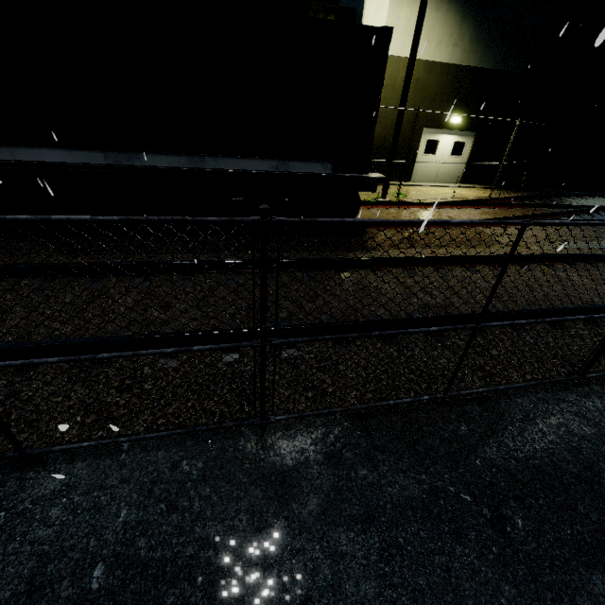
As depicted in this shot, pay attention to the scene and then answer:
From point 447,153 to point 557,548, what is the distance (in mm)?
17166

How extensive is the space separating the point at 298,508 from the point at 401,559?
0.85 metres

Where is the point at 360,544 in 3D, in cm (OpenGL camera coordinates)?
(45, -186, -232)

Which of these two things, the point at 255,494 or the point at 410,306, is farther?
the point at 410,306

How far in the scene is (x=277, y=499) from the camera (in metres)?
2.54

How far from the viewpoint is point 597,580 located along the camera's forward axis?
238 centimetres

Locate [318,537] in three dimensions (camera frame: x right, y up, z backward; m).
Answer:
(0.12, -1.81, -2.33)

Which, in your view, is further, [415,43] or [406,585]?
[415,43]

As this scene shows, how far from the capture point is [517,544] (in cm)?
246

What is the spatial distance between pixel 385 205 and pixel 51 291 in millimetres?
9365

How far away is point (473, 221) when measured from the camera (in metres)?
2.30

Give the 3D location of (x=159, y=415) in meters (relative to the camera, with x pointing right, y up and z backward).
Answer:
(-1.44, -1.14, -3.04)

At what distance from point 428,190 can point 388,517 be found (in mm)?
15307

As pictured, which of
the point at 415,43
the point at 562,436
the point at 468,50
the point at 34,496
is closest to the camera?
the point at 34,496

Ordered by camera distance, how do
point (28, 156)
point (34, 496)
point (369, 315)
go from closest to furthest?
point (34, 496), point (369, 315), point (28, 156)

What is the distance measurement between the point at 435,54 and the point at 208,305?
50.7 feet

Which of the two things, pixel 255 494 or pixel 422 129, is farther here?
pixel 422 129

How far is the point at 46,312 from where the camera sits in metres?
4.20

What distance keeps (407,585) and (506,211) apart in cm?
1274

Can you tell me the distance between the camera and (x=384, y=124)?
14.1 metres

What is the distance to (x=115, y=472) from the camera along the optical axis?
263 centimetres

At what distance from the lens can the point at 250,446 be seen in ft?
9.58

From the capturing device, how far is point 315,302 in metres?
4.95
